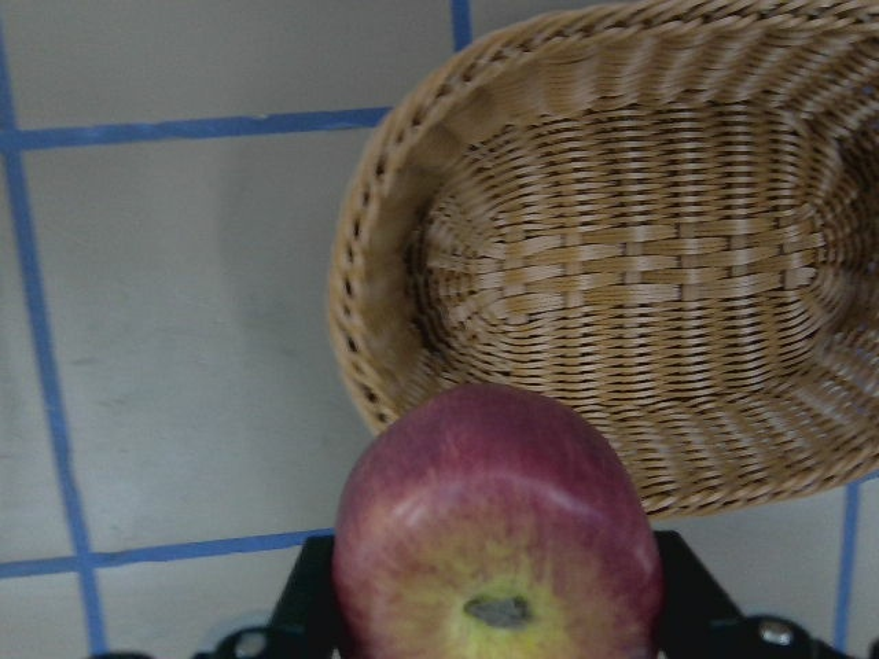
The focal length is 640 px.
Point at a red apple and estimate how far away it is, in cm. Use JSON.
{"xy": [495, 551], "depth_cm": 12.0}
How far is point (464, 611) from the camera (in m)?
0.123
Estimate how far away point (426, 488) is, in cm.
12.4
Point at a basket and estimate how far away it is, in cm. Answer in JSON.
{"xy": [618, 262], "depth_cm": 35.0}
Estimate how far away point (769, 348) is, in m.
0.370
